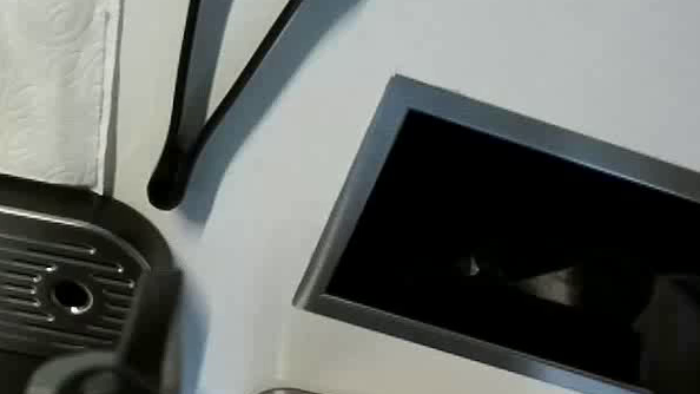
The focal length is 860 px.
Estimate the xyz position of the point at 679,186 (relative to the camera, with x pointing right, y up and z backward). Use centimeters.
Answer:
(19.9, 0.6, -55.7)

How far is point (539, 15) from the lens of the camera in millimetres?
495

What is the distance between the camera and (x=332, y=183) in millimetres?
554

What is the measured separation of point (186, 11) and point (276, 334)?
250mm

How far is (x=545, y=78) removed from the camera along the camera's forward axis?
51.5cm

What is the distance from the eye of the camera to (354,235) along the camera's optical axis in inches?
22.67

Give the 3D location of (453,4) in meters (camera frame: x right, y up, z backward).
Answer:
(0.056, 0.106, -0.490)

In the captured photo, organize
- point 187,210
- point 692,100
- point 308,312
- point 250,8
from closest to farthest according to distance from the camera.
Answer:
point 250,8 → point 692,100 → point 187,210 → point 308,312

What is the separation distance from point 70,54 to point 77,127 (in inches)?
1.90

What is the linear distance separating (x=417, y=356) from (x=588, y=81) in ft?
0.77

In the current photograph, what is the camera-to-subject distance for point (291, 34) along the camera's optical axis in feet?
1.63

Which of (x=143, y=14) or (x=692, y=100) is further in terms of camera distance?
(x=692, y=100)

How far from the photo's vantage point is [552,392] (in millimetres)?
654

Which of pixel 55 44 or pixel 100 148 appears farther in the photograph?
pixel 100 148

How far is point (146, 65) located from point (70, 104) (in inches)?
2.14

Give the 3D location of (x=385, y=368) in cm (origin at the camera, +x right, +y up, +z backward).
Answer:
(2.5, -12.7, -64.4)

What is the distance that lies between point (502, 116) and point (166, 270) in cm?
23.6

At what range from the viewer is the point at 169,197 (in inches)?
20.84

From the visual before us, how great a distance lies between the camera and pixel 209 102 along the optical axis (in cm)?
51.8

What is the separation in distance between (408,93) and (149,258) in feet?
0.64

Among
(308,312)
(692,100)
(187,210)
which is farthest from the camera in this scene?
(308,312)

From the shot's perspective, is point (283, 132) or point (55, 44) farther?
point (283, 132)

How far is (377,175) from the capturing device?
1.807 feet
